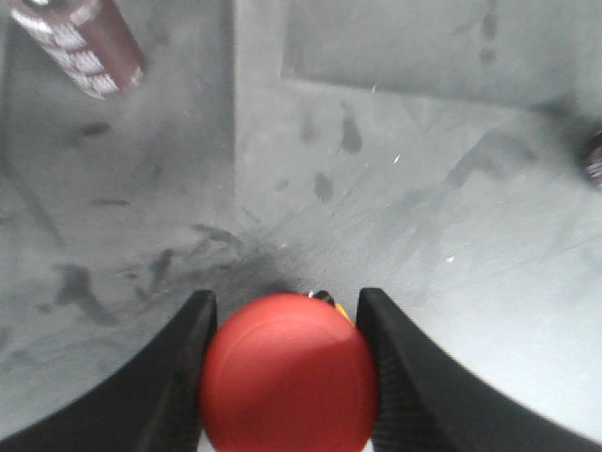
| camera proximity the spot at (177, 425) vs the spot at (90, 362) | the spot at (177, 425) |
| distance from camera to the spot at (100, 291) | 17.8cm |
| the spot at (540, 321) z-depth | 18.0cm |
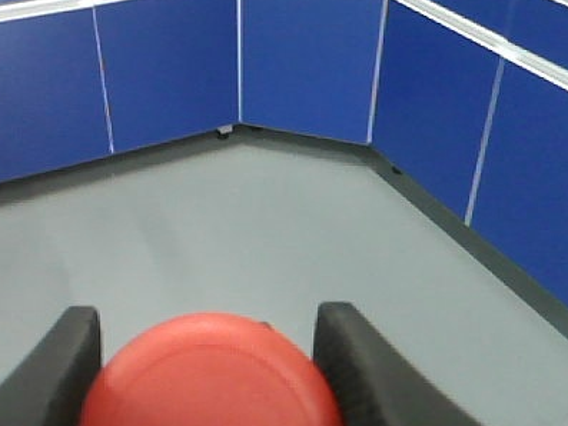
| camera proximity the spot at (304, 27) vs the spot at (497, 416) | the spot at (497, 416) |
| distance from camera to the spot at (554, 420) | 137.6cm |
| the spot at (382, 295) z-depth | 163.2cm |
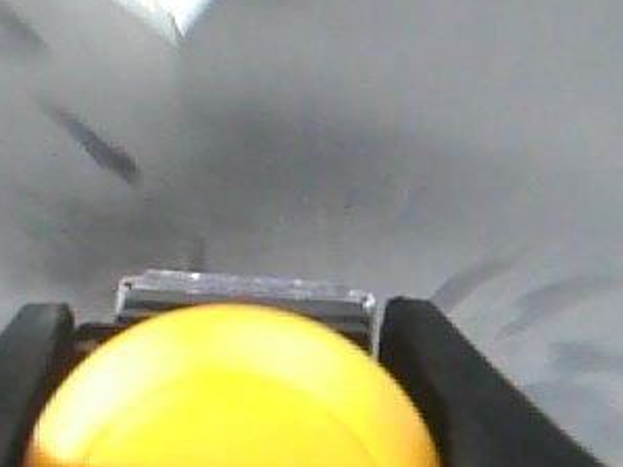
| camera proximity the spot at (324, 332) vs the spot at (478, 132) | the spot at (324, 332) |
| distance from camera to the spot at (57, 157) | 29.6cm |
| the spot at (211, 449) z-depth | 9.1cm |
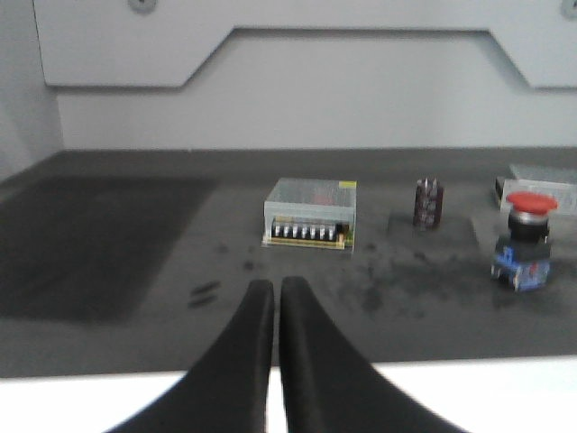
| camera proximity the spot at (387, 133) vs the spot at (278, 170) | the spot at (278, 170) |
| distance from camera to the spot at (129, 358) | 29.6cm |
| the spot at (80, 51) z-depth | 84.6cm |
